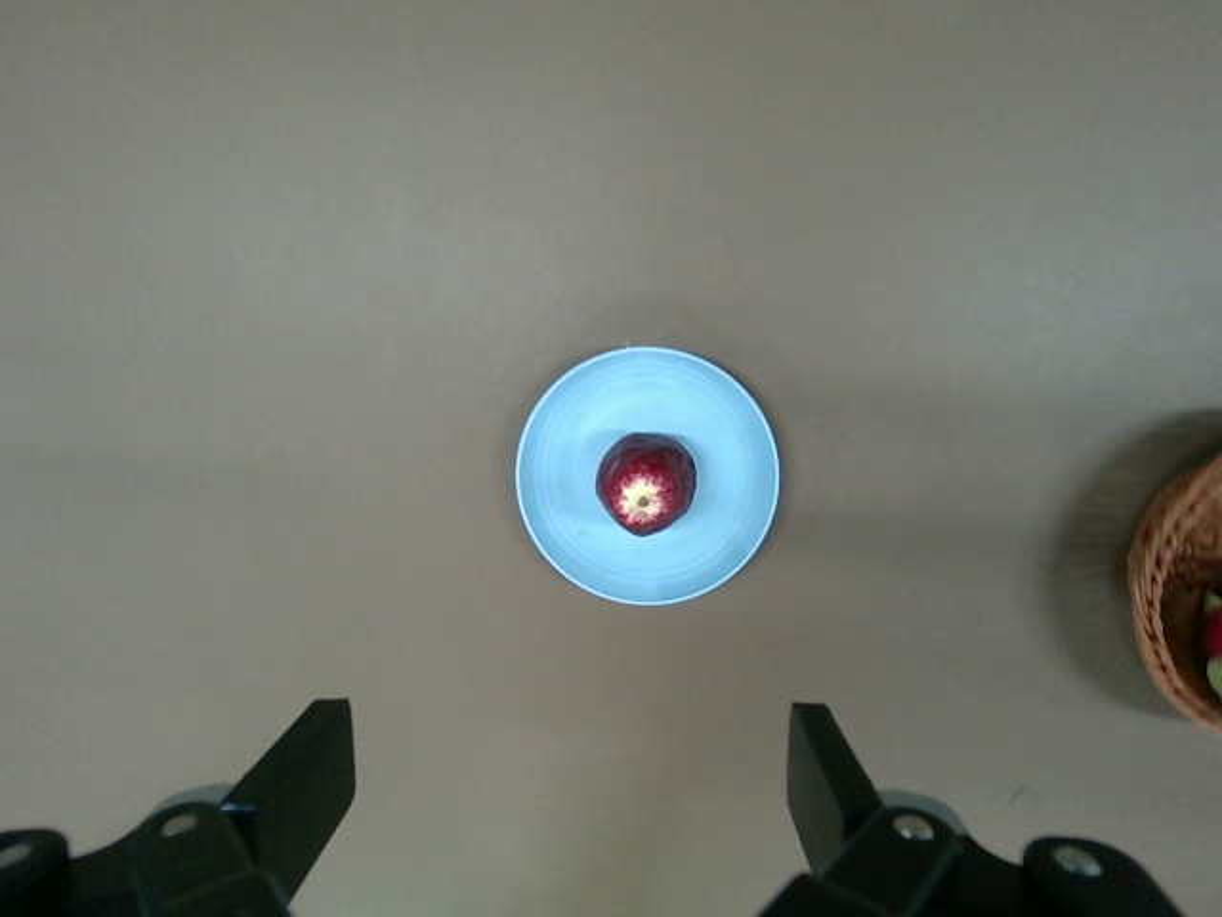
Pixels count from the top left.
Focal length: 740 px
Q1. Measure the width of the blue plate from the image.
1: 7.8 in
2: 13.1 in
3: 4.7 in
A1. 1

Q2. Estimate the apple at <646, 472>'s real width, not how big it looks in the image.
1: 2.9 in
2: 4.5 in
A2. 1

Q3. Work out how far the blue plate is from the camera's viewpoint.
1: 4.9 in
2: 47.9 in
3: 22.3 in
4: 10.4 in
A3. 3

